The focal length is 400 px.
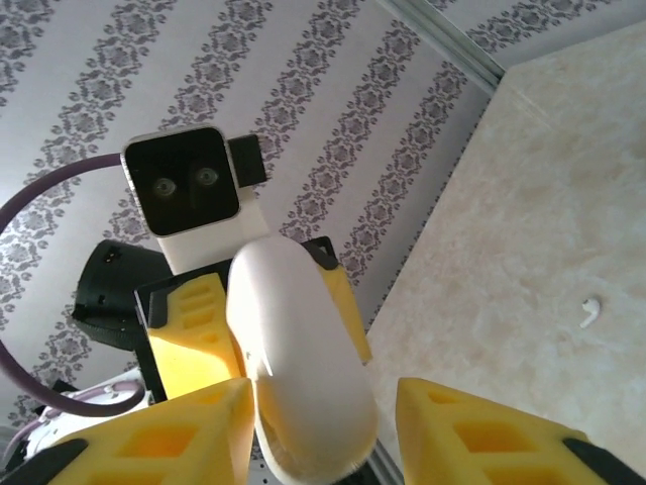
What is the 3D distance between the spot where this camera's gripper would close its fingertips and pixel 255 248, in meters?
0.040

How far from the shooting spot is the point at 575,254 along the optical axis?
0.467 meters

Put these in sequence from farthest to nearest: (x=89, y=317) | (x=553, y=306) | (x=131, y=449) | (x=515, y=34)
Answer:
1. (x=515, y=34)
2. (x=553, y=306)
3. (x=89, y=317)
4. (x=131, y=449)

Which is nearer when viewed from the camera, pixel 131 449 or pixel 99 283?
pixel 131 449

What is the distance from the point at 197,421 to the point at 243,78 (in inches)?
28.30

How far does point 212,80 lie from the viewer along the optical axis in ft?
2.241

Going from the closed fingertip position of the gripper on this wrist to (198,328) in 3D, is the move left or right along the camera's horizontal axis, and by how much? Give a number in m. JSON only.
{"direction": "left", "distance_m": 0.038}

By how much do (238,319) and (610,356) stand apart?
42.4 centimetres

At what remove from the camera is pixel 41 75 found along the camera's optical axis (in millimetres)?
607

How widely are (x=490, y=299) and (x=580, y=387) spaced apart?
172 mm

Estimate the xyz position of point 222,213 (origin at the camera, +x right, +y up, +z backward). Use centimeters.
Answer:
(-4.5, 1.5, -17.7)

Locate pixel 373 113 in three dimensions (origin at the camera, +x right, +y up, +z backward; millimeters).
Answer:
(100, 262, -782)

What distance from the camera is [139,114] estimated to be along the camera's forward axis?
658 mm

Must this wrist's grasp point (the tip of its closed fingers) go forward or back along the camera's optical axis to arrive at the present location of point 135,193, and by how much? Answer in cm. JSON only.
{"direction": "forward", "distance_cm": 7.0}

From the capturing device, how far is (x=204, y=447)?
0.062 metres

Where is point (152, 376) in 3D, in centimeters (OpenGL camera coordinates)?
(-7.5, -5.7, -17.3)

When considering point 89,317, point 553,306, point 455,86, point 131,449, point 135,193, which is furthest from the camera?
point 455,86

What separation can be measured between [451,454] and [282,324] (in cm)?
4.0

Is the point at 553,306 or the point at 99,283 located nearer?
the point at 99,283

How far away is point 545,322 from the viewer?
461 millimetres

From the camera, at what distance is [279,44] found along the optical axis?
0.706 m

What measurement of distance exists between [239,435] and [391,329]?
2.178 feet

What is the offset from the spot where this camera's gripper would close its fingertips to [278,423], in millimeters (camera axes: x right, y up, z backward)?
(-10, -2, 10)

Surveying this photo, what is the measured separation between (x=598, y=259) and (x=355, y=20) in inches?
23.01

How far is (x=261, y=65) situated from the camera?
0.704m

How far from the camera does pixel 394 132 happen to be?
80.2 centimetres

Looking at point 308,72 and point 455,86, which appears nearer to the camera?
point 308,72
